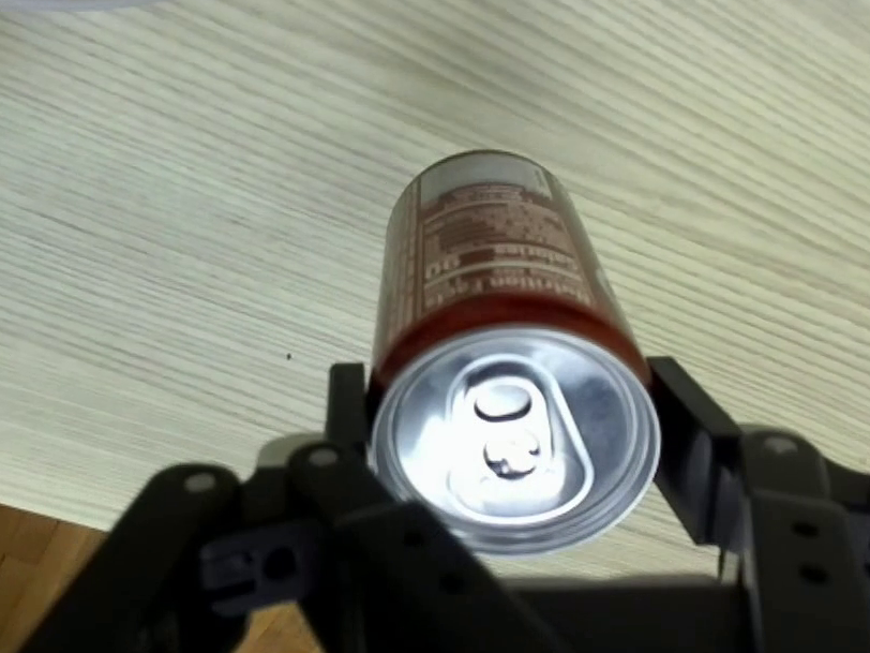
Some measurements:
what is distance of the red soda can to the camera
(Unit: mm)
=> 144
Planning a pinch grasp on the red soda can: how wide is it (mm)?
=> 49
